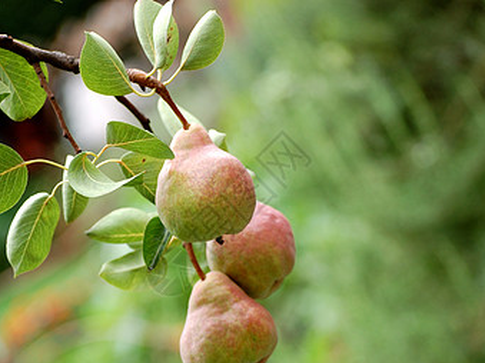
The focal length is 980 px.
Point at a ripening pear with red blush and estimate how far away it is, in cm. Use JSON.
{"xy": [256, 253], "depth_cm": 75.0}
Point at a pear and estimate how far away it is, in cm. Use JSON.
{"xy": [203, 189], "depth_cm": 66.3}
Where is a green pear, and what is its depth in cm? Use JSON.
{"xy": [225, 333], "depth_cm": 72.1}
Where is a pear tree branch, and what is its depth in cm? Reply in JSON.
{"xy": [73, 66], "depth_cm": 67.8}
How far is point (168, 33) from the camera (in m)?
0.693
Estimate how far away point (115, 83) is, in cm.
67.0
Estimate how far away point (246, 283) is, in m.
0.759
